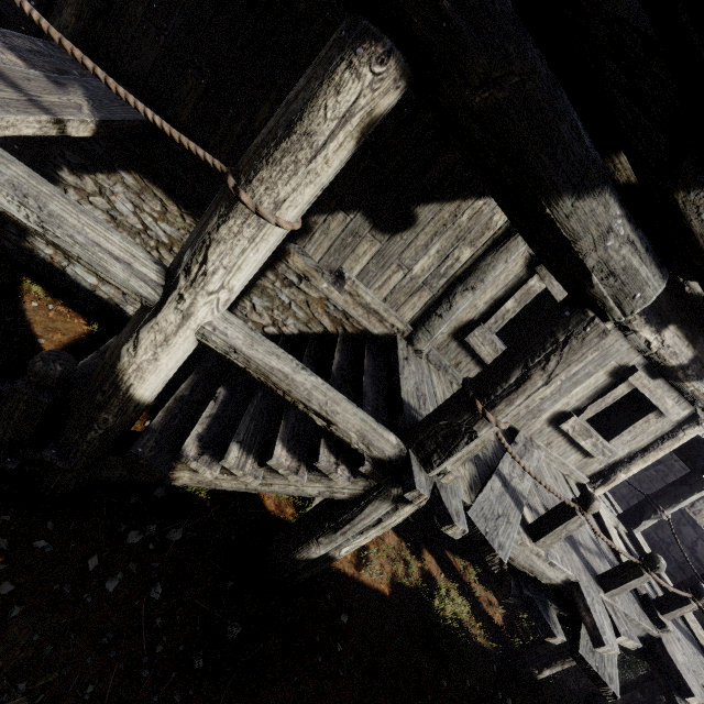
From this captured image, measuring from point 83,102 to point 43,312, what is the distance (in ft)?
9.18

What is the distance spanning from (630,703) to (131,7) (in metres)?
11.8

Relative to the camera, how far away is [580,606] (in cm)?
379

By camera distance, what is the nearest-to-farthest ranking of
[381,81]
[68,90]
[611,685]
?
1. [381,81]
2. [68,90]
3. [611,685]

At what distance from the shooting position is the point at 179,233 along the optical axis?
168 inches

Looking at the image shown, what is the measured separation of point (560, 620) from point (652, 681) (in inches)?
151

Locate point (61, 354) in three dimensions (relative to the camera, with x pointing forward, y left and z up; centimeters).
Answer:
(274, 227, -2)

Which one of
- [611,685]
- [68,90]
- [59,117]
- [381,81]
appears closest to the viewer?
[381,81]

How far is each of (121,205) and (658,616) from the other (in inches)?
341

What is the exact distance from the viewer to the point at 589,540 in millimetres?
5098

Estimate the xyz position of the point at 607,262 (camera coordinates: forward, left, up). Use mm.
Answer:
(2227, -1618, 567)

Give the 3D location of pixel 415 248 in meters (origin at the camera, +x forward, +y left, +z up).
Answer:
(4.38, -0.79, 1.29)

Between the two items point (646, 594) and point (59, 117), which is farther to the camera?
point (646, 594)

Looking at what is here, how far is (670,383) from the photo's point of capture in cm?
548

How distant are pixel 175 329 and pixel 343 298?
2.57 meters

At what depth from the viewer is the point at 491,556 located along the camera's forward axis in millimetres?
3027

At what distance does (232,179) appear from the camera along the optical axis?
1.96m

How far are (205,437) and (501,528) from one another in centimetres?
284

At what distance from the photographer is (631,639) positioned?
3.91m

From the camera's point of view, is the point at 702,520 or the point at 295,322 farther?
the point at 702,520

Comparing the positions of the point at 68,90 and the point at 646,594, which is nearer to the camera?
the point at 68,90

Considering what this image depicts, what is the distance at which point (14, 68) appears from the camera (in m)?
2.42

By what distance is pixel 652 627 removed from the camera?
4.69 m
